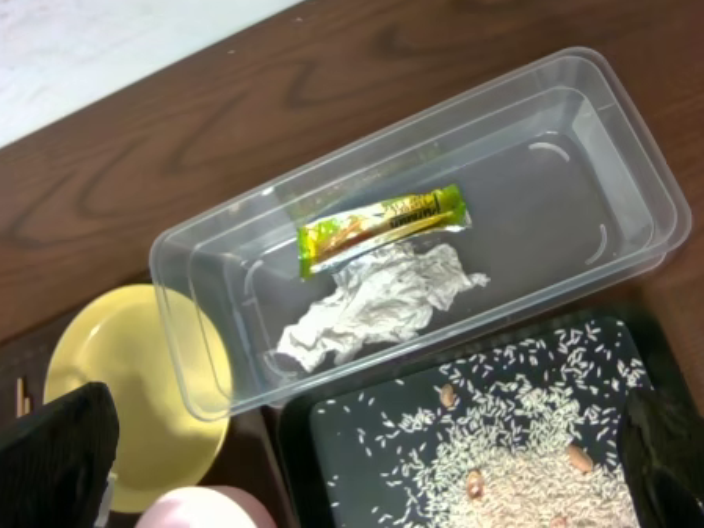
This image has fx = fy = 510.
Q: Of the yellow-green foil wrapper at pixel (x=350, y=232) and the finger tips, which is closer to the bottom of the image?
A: The finger tips.
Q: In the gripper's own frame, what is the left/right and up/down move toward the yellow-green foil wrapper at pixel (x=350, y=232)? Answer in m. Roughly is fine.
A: Left 0.01 meters; down 0.09 meters.
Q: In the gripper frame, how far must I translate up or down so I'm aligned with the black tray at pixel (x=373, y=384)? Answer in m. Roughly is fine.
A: Down 0.19 meters.
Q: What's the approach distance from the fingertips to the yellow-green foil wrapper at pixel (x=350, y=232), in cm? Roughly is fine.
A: 29 centimeters.
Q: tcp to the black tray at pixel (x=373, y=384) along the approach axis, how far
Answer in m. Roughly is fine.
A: 0.24 meters.
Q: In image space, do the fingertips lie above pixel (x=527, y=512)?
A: Yes.
